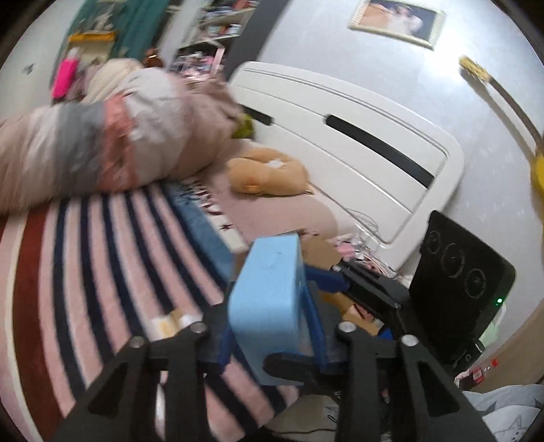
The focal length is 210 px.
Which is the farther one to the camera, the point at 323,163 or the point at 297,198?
the point at 323,163

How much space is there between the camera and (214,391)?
0.759ft

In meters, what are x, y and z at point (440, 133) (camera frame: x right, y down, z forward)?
(0.615, -0.333, 0.550)

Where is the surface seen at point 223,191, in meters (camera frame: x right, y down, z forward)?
(-0.158, -0.098, 0.680)

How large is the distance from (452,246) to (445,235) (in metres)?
0.011

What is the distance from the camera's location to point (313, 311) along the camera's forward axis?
9.2 centimetres

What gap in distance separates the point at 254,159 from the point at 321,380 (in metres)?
0.781

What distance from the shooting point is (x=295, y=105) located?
0.953 meters

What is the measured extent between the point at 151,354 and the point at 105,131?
0.578 metres

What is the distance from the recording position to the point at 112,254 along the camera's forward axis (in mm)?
351

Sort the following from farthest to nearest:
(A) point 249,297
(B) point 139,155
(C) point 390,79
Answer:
1. (C) point 390,79
2. (B) point 139,155
3. (A) point 249,297

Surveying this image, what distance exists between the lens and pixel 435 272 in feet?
0.370

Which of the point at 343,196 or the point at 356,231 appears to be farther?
the point at 343,196

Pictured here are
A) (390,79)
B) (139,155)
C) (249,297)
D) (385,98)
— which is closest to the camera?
(249,297)

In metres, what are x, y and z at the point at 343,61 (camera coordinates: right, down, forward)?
(0.388, -0.874, 0.871)

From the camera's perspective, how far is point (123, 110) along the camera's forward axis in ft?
1.379

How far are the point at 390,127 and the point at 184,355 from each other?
0.893 metres

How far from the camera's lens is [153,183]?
2.066 ft

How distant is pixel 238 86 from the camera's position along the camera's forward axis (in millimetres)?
1226

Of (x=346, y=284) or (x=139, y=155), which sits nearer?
(x=346, y=284)

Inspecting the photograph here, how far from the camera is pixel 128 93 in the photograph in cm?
42.6

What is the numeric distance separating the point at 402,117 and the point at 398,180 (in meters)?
0.261

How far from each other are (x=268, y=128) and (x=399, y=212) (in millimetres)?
772
